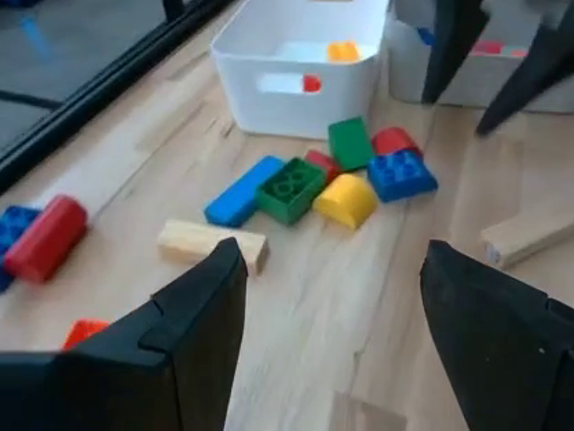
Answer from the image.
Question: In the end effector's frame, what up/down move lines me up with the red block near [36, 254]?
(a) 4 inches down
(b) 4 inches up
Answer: a

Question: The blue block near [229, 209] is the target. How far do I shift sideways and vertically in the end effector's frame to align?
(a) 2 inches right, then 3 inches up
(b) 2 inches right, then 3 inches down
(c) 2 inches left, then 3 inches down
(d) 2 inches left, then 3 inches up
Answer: c

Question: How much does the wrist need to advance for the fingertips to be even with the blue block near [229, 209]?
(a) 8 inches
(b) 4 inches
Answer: a

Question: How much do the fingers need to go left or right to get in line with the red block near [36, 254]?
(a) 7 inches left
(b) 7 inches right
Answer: a

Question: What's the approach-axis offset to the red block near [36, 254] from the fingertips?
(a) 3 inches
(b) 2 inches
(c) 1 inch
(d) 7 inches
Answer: d

